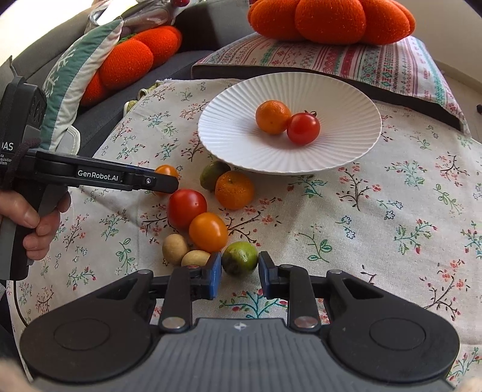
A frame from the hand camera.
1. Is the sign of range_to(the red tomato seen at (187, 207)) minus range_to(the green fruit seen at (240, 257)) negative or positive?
Positive.
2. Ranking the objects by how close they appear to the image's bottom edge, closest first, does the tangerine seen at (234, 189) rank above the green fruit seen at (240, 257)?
No.
